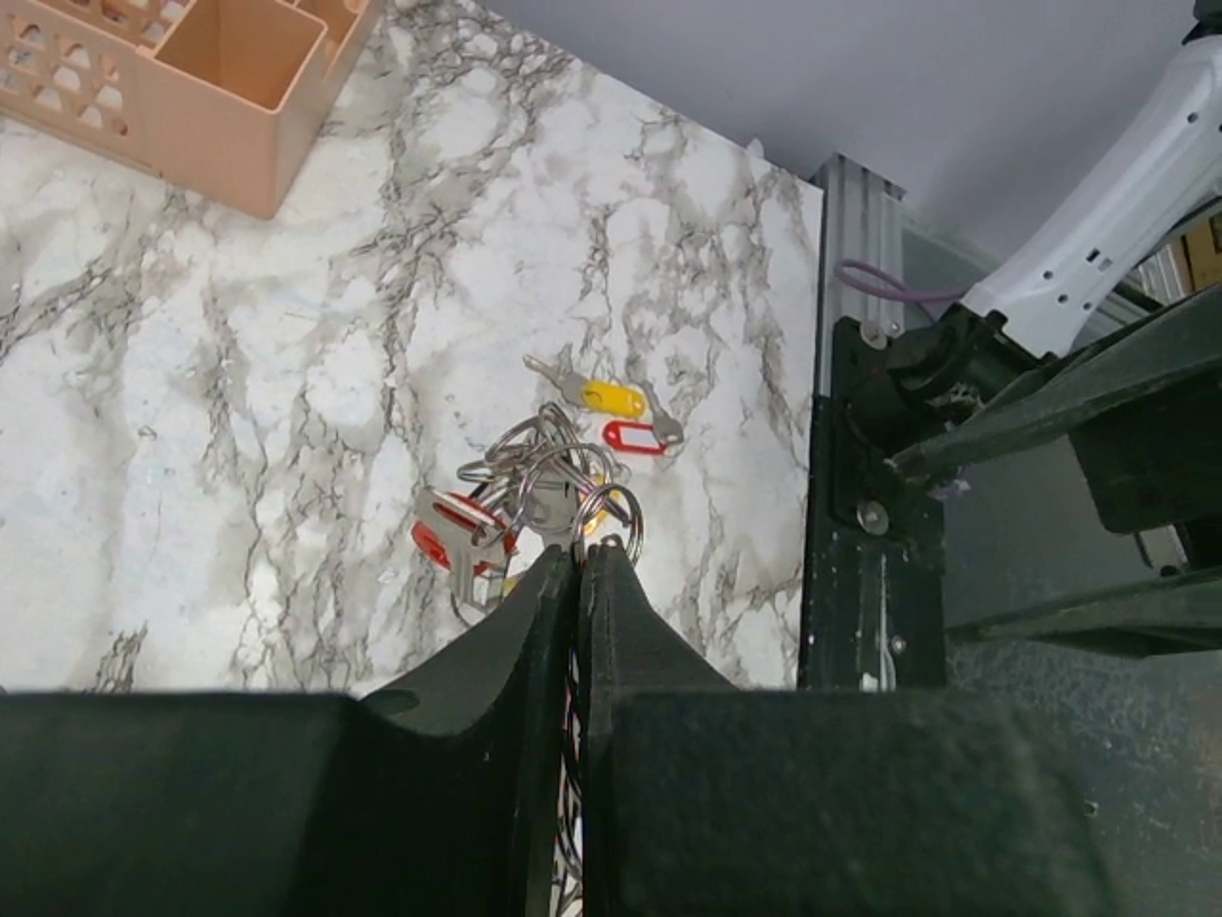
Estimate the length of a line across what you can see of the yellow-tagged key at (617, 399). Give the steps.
Actual size ≈ 4.8 cm
Endpoints: (582, 392), (645, 406)
Size in the image = √((645 - 582)² + (406 - 392)²) = 65 px
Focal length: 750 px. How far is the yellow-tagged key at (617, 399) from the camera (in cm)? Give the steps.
Distance from the camera = focal length · actual size / size in the image = 750 · 4.8 / 65 = 55.4 cm
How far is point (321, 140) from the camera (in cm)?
50.8
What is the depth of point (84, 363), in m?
0.390
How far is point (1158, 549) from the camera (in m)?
0.237
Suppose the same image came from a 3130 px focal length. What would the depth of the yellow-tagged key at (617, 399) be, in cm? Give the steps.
Distance from the camera = focal length · actual size / size in the image = 3130 · 4.8 / 65 = 231.1 cm
